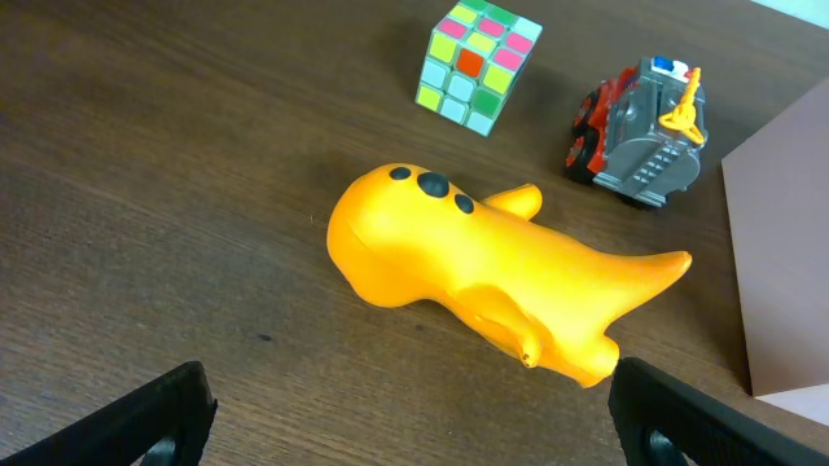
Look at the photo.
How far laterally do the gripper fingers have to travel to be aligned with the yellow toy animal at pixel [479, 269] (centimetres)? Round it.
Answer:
right by 3 cm
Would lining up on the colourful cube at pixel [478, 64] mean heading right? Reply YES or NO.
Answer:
YES
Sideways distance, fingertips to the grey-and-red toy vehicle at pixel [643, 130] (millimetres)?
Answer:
right by 122 mm
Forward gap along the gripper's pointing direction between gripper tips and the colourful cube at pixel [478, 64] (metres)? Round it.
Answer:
0.20 m
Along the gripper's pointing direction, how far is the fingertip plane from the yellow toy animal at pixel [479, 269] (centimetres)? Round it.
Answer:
8 cm
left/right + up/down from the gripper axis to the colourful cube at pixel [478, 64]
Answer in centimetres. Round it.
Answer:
right by 4 cm, up by 5 cm
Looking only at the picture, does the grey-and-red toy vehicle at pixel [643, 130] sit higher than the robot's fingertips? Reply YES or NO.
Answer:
YES
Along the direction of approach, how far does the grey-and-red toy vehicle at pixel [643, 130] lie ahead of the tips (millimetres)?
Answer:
155 mm
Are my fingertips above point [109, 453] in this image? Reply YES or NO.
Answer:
YES
